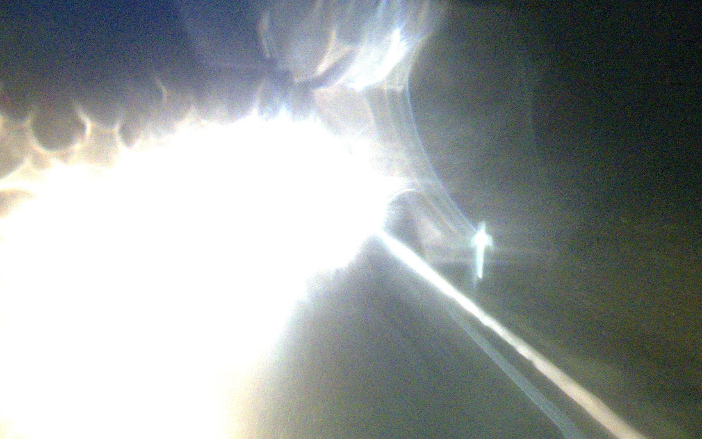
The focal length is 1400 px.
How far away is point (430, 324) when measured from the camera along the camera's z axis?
16.0m

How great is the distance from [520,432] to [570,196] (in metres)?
28.0

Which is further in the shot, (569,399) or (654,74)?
(654,74)

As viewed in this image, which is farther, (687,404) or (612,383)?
(612,383)

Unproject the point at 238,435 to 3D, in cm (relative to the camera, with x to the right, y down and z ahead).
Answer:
(-69, 131, 856)

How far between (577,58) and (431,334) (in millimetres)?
27041

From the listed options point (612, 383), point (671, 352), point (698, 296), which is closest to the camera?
point (612, 383)

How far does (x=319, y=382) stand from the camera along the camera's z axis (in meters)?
11.0

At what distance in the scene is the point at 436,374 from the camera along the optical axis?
37.9ft

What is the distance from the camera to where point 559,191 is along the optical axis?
37.7 m

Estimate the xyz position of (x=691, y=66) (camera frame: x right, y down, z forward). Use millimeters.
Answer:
(5527, -2470, 22761)

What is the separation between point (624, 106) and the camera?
107ft

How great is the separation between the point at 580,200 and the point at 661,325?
20.0m

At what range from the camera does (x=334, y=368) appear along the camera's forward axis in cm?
1178

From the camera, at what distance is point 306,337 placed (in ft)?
46.9

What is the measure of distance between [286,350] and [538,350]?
236cm

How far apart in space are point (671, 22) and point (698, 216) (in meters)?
5.35

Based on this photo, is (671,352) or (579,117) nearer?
(671,352)

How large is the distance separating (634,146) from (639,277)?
8673mm

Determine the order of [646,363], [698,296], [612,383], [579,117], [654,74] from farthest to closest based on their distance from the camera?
[579,117]
[654,74]
[698,296]
[646,363]
[612,383]

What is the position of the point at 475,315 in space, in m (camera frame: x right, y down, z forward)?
(1.56, 1.19, 17.59)

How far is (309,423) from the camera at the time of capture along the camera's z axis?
922 centimetres

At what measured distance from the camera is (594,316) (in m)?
16.9
